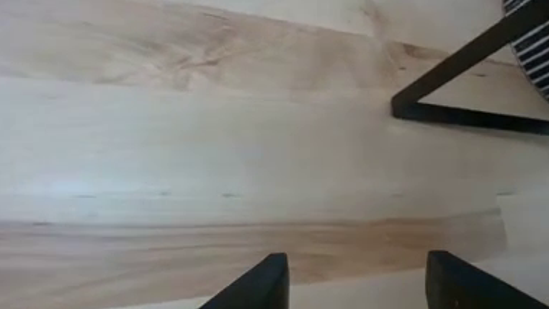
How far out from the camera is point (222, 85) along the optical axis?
0.221 m

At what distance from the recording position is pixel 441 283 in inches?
3.54

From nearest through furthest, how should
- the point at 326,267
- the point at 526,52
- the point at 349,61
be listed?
the point at 326,267 → the point at 349,61 → the point at 526,52

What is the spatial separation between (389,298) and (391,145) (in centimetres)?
8.3

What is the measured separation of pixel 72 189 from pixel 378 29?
0.620 ft

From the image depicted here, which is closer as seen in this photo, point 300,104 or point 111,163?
point 111,163

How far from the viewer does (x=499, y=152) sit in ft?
0.981

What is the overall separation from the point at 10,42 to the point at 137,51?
4.6 cm

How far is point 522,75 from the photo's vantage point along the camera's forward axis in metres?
0.336

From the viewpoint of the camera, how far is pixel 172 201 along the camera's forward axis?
19.4cm

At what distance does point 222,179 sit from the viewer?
206mm

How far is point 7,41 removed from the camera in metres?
0.187

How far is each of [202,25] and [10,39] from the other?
0.256 ft

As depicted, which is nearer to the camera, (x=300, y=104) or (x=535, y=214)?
(x=300, y=104)

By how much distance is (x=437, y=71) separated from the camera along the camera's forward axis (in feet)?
0.745

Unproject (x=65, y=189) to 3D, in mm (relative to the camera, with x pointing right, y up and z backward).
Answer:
(-77, -13, -178)

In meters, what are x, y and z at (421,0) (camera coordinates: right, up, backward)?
(0.096, 0.099, -0.303)

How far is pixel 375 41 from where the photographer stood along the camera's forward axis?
0.897ft

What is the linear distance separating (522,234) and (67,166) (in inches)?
10.44

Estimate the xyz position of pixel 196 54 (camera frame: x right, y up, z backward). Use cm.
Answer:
(-3.5, 4.5, -22.0)

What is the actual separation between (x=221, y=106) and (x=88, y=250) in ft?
0.274

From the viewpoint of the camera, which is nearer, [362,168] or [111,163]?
[111,163]

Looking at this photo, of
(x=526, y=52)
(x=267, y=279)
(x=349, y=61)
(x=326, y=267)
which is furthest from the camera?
(x=526, y=52)
